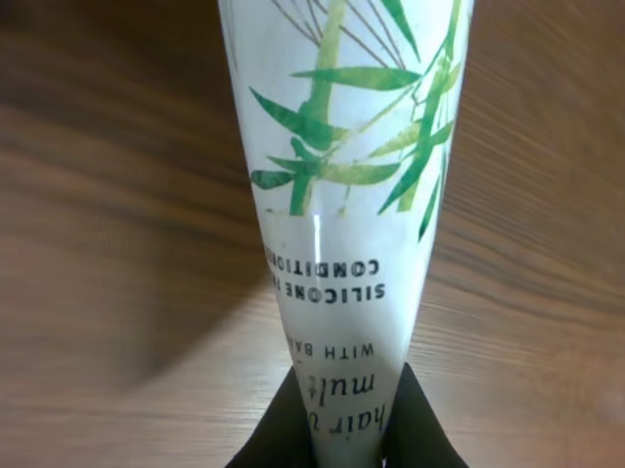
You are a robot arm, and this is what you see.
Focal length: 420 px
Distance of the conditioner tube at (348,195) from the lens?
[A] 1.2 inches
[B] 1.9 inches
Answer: B
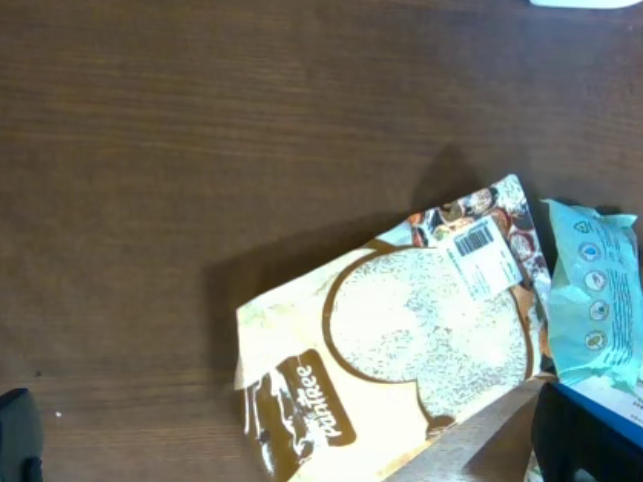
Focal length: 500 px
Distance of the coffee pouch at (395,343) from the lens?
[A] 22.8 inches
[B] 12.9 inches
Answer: B
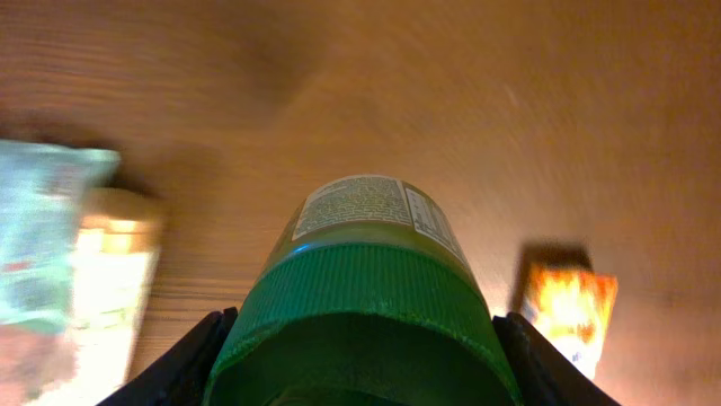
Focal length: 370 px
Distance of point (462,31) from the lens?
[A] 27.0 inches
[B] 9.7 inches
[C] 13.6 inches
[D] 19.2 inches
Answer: B
